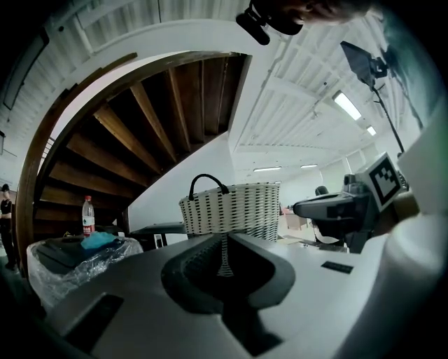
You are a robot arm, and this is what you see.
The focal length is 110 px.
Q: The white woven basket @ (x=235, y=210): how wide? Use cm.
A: 13.7 centimeters.
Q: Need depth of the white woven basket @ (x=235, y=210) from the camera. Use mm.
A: 299 millimeters.
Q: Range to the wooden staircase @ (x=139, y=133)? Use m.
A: 0.790 meters.
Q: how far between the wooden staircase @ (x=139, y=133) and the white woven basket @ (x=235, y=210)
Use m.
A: 1.091 meters.
